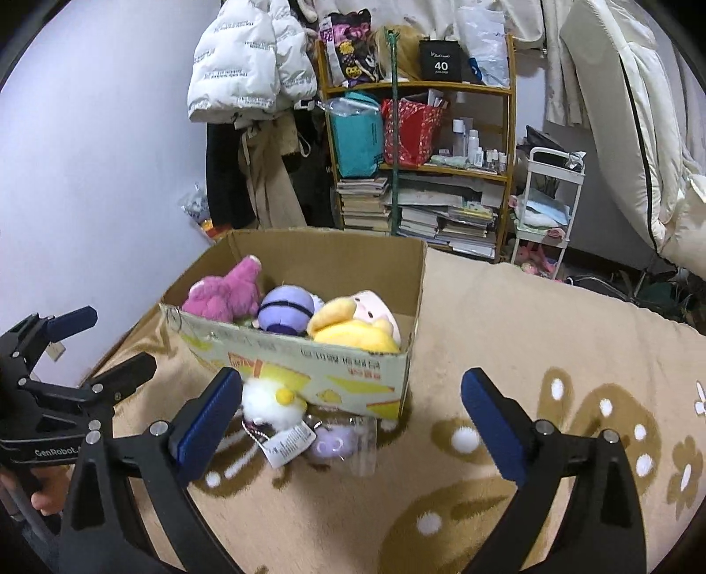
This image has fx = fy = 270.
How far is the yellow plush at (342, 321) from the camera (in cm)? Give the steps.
Actual size ≈ 6.0 cm
Endpoints: (312, 316), (392, 330)
Size in pixels = √((392 - 312)² + (330 - 316)²) = 81 px
Depth = focal length · actual size / size in pixels = 270 · 6.0 / 81 = 20.0 cm
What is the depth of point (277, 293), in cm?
30.9
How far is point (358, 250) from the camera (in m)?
0.29
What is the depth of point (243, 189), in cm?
97.5
